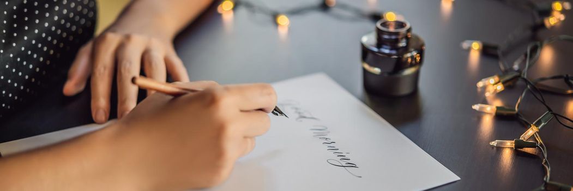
Input: The surface at (513, 50) or the surface at (448, 142): which one is farther away from the camera?
Output: the surface at (513, 50)
Input: Which is the more distant of the calligraphy pen and the surface at (565, 42)?
Output: the surface at (565, 42)
Input: How far is the black glass ink bottle near (392, 58) to the calligraphy pen near (177, 90)?
Output: about 21.8 cm
Input: How far is the black glass ink bottle near (392, 58) from where the picture was taken?
Output: about 76.7 cm
Input: Please tell me the depth of the surface at (436, 149) as seen from the camera.
Output: about 71.4 cm
Input: What's the straight distance from the surface at (448, 142) over to the surface at (565, 42)?
Output: about 23.5 cm
Input: Give me the direct distance from the surface at (513, 50) to the surface at (436, 149).
Output: about 20.6 cm
